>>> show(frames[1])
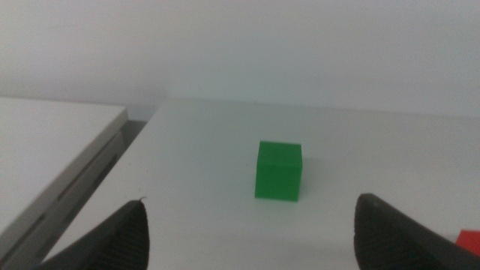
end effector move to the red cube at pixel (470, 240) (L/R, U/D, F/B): 7.1 in right; 4.3 in down; 4.7 in forward.
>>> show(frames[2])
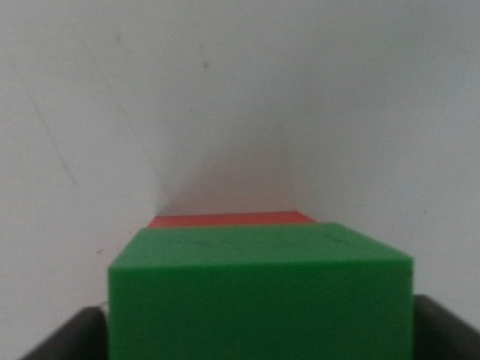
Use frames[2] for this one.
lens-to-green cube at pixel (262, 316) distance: 3.4 in.
